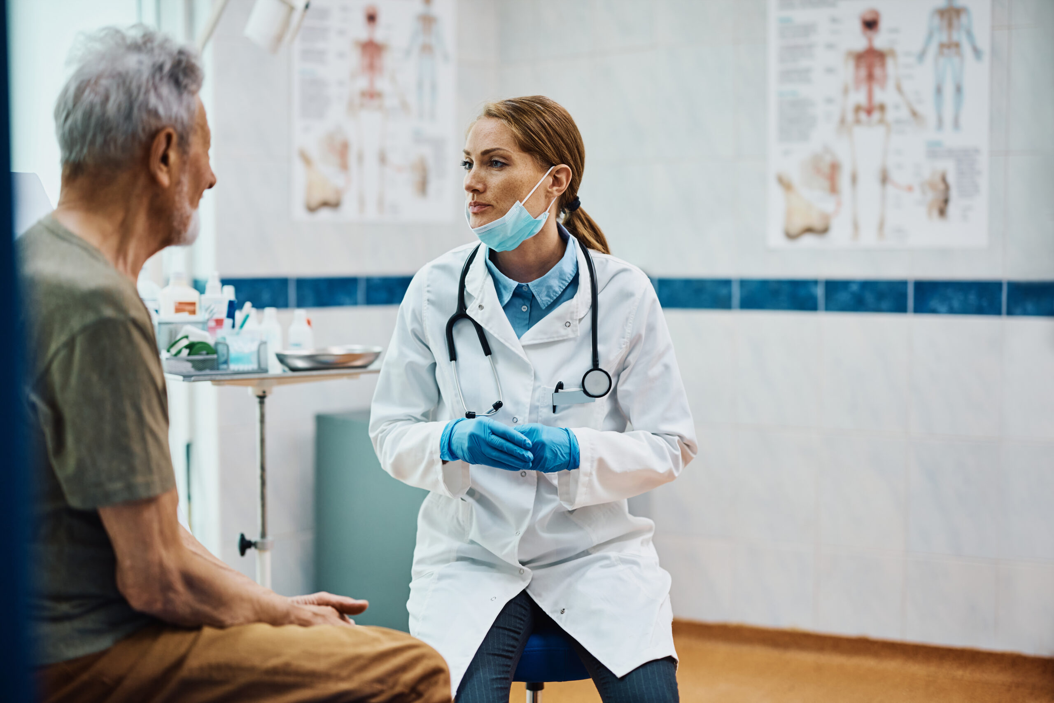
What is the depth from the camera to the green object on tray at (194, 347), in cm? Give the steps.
Opposite edges: (166, 350), (213, 348)
True span parallel to the image plane ~ 10.8 cm
Apparent span = sqrt((213 - 166)**2 + (350 - 348)**2) = 47 px
Focal length ~ 920 px
Distance = focal length * true span / apparent span = 920 * 10.8 / 47 = 211.4 cm
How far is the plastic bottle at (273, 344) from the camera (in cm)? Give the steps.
Opposite edges: (267, 307), (280, 372)
True span parallel to the image plane ~ 16.9 cm
Apparent span = sqrt((280 - 267)**2 + (372 - 307)**2) = 66 px
Distance = focal length * true span / apparent span = 920 * 16.9 / 66 = 235.6 cm
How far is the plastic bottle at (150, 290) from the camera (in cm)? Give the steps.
Opposite edges: (146, 264), (154, 317)
True span parallel to the image plane ~ 13.1 cm
Apparent span = sqrt((154 - 146)**2 + (317 - 264)**2) = 54 px
Distance = focal length * true span / apparent span = 920 * 13.1 / 54 = 223.2 cm
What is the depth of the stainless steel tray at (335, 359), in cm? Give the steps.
Opposite edges: (278, 360), (380, 354)
True span parallel to the image plane ~ 24.8 cm
Apparent span = sqrt((380 - 278)**2 + (360 - 354)**2) = 102 px
Distance = focal length * true span / apparent span = 920 * 24.8 / 102 = 223.7 cm
